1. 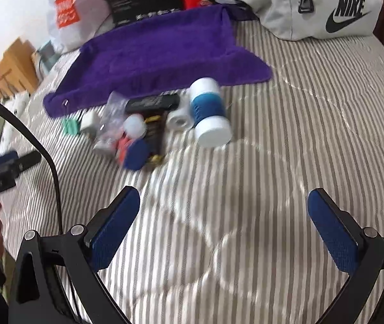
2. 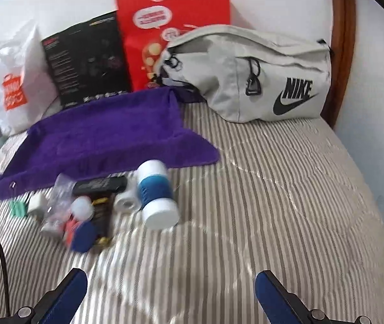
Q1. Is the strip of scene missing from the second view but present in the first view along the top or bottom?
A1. bottom

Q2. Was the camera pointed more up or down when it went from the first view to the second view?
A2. up

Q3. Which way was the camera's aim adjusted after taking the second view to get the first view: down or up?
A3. down

